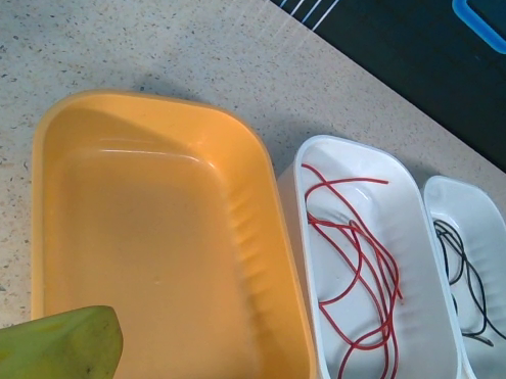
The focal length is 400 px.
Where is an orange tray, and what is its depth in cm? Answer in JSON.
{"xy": [47, 144], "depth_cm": 24.1}
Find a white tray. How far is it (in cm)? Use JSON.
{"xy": [343, 142], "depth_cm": 39.5}
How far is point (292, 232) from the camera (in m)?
0.33
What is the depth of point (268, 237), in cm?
31.6
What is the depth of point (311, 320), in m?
0.29
